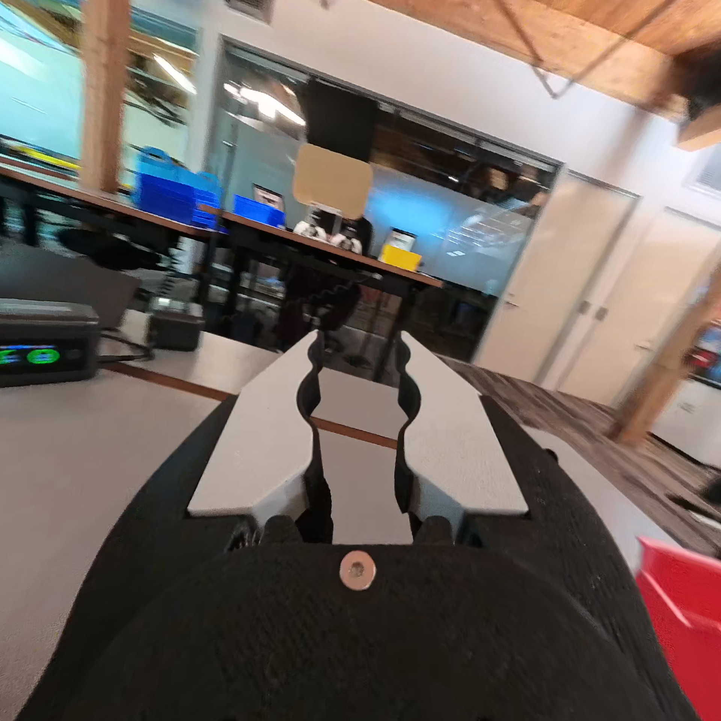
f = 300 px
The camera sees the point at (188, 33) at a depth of 117.1 in.
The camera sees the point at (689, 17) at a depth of 97.5 in.
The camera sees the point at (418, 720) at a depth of 1.4 in.
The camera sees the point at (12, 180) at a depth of 57.8 in.
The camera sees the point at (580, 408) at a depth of 144.9 in.
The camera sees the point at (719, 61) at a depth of 109.5 in.
